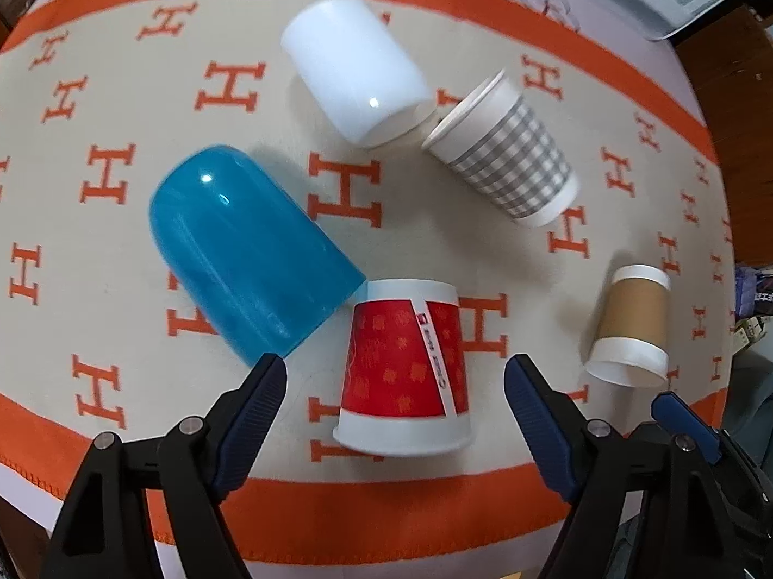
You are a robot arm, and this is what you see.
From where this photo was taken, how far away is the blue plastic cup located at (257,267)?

~12.5 cm

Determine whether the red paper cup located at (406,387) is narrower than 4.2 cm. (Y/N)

N

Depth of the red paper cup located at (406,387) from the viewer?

~13.2 cm

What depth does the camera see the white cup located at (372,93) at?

~15.5 cm

